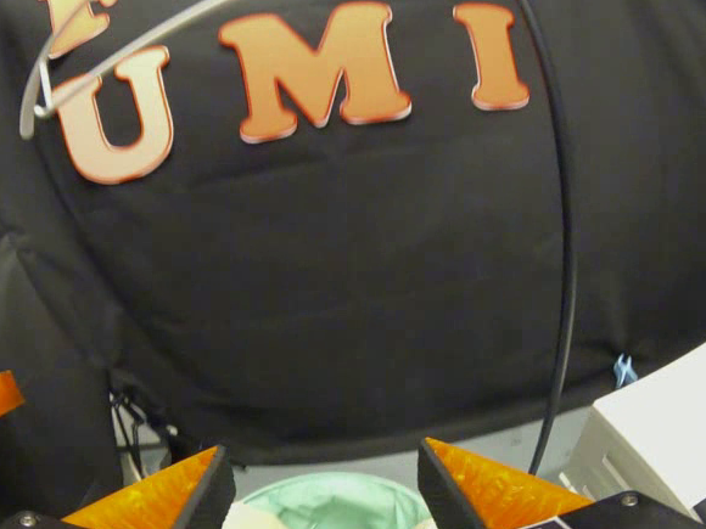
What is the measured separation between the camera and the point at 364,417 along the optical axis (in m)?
1.160

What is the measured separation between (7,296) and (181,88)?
0.698 m

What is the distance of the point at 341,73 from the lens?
74.9cm

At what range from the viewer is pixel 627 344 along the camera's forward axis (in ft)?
3.969

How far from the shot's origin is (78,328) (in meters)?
0.847

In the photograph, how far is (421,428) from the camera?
1227 mm

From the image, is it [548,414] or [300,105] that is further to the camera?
[300,105]

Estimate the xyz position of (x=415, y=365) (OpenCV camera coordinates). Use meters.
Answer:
(0.188, 0.333, 1.095)

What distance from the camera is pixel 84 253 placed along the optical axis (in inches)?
33.02

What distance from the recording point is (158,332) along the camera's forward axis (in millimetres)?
934

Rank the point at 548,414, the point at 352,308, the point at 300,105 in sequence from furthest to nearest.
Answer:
the point at 352,308
the point at 300,105
the point at 548,414

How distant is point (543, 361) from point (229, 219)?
3.608 ft

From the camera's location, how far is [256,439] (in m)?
1.125

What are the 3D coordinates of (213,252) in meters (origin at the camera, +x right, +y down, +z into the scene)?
(-0.322, -0.033, 0.862)

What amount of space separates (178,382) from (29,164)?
0.800 m

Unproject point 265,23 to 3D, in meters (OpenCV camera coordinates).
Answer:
(-0.169, -0.589, 0.671)

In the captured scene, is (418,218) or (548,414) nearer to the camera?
(548,414)

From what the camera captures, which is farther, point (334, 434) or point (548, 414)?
point (334, 434)

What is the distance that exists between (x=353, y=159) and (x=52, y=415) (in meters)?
1.113

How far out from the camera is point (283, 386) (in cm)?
105.2

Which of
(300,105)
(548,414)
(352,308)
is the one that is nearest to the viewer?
(548,414)

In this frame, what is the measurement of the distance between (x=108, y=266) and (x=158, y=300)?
168 millimetres

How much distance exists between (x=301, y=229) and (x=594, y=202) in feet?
2.751
